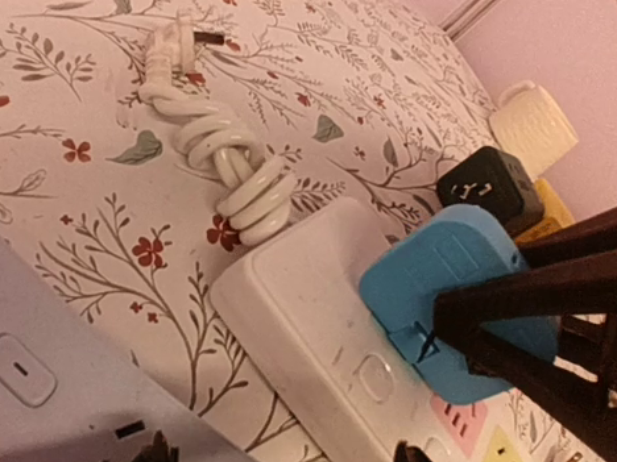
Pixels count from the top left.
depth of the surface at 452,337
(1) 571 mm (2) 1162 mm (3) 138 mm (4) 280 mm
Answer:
3
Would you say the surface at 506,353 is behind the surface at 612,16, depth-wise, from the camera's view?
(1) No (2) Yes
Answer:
1
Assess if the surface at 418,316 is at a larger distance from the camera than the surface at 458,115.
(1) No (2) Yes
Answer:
1
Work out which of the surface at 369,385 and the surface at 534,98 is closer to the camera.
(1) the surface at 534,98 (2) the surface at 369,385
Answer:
2
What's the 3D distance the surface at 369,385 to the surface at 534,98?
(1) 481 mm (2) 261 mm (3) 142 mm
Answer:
1
